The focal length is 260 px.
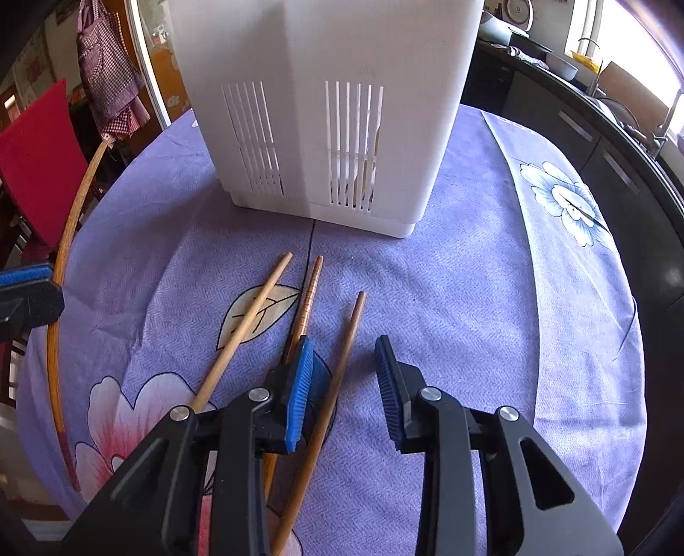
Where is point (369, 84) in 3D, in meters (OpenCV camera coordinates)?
(0.011, -0.077, 0.080)

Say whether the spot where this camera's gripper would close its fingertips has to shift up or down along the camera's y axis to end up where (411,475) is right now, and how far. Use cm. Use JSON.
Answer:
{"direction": "down", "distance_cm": 5.6}

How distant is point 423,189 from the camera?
0.123 m

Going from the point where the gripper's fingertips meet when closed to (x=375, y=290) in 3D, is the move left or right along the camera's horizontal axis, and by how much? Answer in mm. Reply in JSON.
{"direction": "right", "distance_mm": 19}

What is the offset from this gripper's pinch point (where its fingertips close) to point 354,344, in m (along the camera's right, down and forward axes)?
(0.006, -0.005, 0.001)

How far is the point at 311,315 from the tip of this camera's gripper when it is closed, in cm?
2.6

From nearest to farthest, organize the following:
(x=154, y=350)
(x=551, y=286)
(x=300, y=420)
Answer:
(x=300, y=420) → (x=154, y=350) → (x=551, y=286)

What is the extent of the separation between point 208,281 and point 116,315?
0.081 metres

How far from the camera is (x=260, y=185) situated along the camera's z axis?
0.501 feet

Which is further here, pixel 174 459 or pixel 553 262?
pixel 553 262

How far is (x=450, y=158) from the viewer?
213 millimetres

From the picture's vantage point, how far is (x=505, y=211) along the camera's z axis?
180 millimetres

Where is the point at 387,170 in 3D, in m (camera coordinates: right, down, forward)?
(0.023, -0.054, 0.117)

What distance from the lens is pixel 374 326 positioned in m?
0.135

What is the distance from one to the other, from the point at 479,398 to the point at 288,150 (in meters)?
0.163

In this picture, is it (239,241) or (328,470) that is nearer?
(328,470)

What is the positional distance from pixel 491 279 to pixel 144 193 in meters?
0.309

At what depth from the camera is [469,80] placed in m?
0.760

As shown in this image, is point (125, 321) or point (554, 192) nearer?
point (125, 321)

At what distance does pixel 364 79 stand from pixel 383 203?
7.0 cm

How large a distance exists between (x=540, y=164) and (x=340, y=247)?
284mm

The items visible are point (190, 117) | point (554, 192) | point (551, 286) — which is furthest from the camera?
point (190, 117)

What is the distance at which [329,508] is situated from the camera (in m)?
0.090

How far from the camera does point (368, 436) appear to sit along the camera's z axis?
0.108 meters

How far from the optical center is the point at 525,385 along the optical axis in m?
0.115

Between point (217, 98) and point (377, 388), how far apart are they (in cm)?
16.6

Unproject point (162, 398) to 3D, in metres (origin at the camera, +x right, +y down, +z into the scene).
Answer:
(-0.099, 0.065, 0.112)
